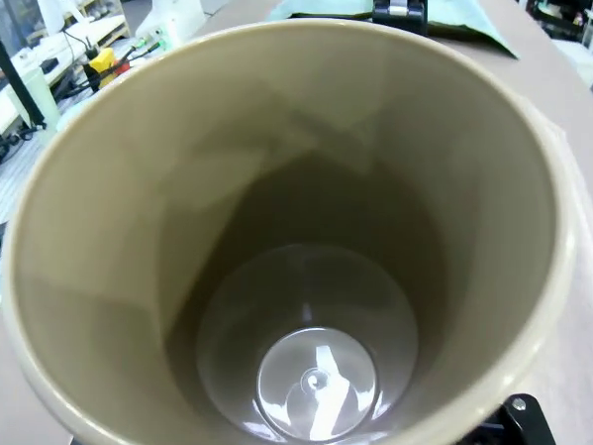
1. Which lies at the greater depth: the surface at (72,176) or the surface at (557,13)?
the surface at (557,13)
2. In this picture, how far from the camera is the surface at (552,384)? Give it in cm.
14.5 cm
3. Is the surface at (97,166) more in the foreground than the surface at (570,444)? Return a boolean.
true
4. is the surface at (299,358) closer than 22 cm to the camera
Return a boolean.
true
